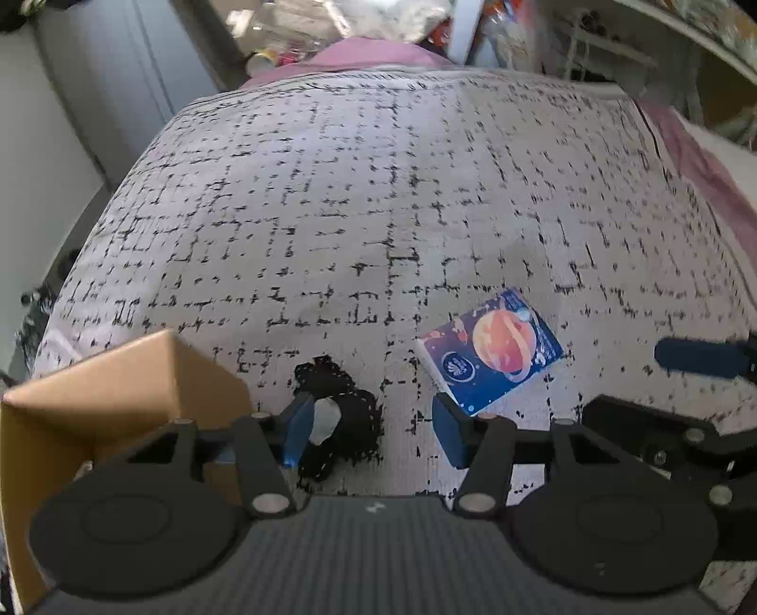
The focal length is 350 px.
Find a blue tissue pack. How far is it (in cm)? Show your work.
Location: (477, 357)
Endpoints: (464, 313), (513, 388)
Size in the image = sqrt((513 - 464)^2 + (388 - 313)^2) = 90 px
True size ≈ 5.0 cm
Distance = focal length * true size / size in the image = 350 * 5.0 / 90 = 19.4 cm
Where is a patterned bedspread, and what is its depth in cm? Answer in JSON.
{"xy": [293, 221], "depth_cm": 28.9}
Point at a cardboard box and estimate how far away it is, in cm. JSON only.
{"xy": [93, 408], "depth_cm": 15.2}
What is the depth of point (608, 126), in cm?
34.6
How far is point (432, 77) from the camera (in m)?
0.419
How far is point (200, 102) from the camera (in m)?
0.463
